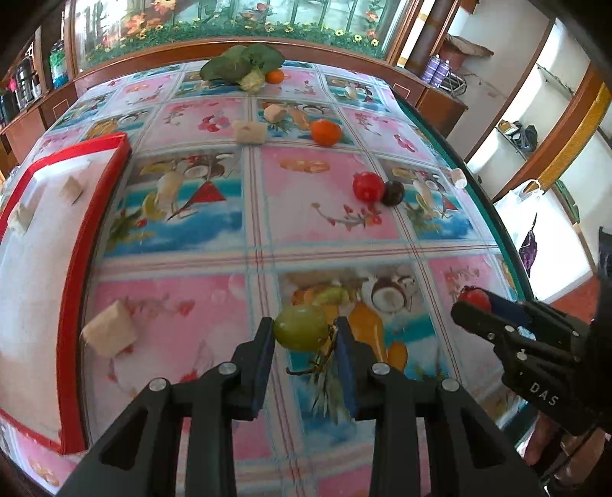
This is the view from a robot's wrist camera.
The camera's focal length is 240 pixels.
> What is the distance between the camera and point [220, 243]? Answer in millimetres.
I'd say 166 mm.
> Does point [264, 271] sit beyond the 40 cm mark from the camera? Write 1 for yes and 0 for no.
0
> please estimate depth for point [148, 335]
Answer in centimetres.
Somewhere near 12.3 cm.
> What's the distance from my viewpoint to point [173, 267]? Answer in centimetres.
Close to 14.9 cm.
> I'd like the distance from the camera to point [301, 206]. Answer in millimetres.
199 mm from the camera.
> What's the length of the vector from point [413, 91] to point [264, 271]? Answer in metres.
Roughly 1.430 m.
